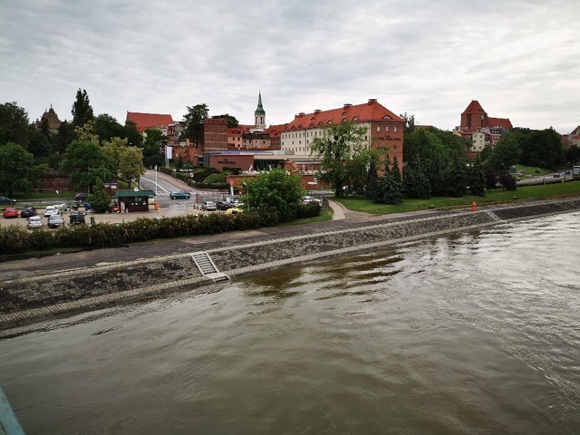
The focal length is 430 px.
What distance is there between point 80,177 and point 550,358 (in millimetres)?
50369

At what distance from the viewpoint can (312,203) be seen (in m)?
39.0

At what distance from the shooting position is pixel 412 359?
573 inches

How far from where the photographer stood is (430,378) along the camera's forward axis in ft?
43.9

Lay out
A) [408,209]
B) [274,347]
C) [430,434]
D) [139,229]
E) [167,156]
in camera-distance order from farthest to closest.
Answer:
1. [167,156]
2. [408,209]
3. [139,229]
4. [274,347]
5. [430,434]

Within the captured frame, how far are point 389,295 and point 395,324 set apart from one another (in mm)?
3716

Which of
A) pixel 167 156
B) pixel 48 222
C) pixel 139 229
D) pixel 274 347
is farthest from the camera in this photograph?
pixel 167 156

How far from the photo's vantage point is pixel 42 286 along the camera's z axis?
1894 cm

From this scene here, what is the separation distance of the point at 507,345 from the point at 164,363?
12.1m

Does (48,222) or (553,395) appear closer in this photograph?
(553,395)

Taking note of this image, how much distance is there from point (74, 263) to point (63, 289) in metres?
3.12

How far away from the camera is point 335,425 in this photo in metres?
11.2

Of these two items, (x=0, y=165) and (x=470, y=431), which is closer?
(x=470, y=431)

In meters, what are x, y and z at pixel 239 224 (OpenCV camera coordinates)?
(-3.81, 0.56, 32.34)

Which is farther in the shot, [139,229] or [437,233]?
[437,233]

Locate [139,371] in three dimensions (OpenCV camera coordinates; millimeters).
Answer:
(-4910, 5033, 14070)

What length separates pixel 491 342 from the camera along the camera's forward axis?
15.8m

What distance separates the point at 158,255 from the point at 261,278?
581 centimetres

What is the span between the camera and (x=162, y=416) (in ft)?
38.6

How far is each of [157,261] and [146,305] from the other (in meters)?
3.51

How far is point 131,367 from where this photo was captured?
1435cm

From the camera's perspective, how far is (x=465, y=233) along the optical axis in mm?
38531

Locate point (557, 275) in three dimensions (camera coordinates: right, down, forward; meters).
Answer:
(15.01, 3.24, 24.09)
